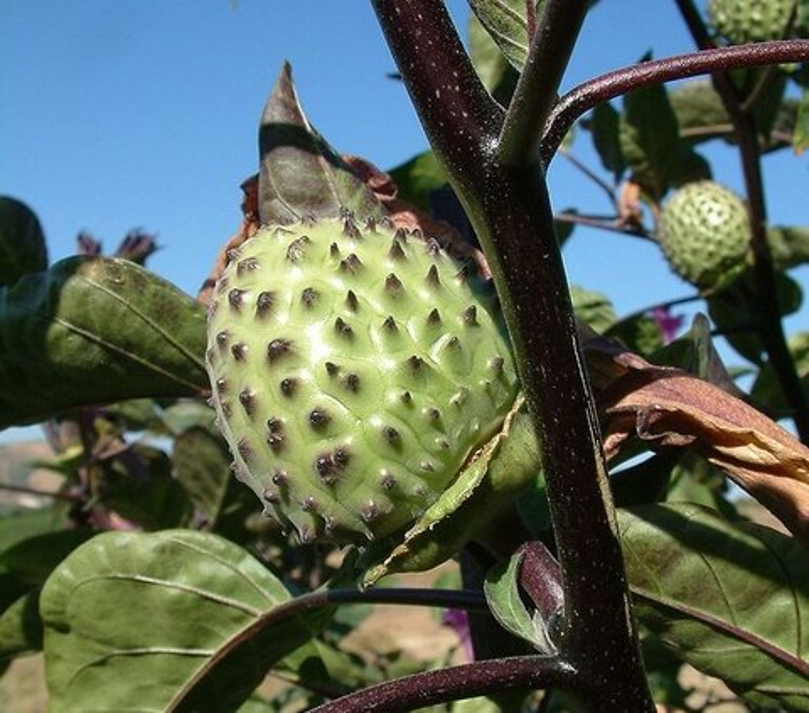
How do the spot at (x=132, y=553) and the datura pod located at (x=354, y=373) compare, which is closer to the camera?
It's the datura pod located at (x=354, y=373).

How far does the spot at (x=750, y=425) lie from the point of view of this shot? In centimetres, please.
It's about 19.9 cm away.

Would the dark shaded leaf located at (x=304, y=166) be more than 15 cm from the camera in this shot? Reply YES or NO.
YES

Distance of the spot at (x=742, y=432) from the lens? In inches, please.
It's 7.8 in away.

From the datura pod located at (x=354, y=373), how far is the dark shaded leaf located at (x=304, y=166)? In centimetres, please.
3.6 cm

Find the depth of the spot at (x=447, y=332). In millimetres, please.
It's about 206 mm away.

